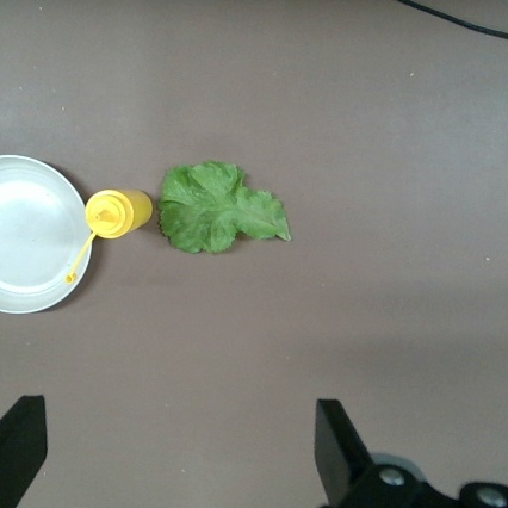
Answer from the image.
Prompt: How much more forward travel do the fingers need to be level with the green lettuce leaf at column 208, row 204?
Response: 40.8 centimeters

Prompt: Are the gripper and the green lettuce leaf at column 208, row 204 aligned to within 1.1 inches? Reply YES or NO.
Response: NO

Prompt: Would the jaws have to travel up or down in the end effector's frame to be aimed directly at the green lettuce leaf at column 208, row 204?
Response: up

